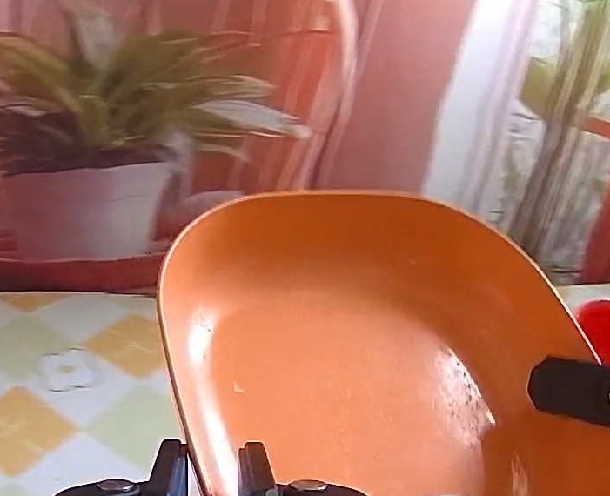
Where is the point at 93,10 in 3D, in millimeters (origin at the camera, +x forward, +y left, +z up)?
(414, 141, 167)

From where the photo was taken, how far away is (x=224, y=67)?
19.40 inches

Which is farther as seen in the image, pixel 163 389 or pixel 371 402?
pixel 163 389

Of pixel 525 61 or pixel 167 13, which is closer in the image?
pixel 167 13

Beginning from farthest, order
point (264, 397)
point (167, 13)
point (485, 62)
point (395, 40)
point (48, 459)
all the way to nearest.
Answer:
point (485, 62) → point (395, 40) → point (167, 13) → point (48, 459) → point (264, 397)

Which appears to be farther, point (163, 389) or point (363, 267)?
point (163, 389)

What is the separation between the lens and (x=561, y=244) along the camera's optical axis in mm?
786

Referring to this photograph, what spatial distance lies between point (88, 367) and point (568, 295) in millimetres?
460

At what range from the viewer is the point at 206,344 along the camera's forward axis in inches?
7.97

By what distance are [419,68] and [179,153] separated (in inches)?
9.01

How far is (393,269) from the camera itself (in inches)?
9.47

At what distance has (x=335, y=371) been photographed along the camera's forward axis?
0.690 feet

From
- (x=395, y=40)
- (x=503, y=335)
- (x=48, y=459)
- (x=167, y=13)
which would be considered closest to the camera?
(x=503, y=335)

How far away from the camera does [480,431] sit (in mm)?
209

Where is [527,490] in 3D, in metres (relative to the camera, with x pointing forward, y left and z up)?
(0.196, -0.076, -0.077)

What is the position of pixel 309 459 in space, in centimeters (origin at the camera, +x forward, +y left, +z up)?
(18.5, -0.2, -6.2)

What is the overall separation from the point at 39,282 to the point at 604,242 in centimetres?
69.1

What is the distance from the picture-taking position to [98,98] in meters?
0.463

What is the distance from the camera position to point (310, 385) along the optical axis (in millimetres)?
204

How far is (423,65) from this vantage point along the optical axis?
571 mm

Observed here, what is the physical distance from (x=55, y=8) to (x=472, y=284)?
1.090 ft

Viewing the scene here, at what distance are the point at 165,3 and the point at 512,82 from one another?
365mm
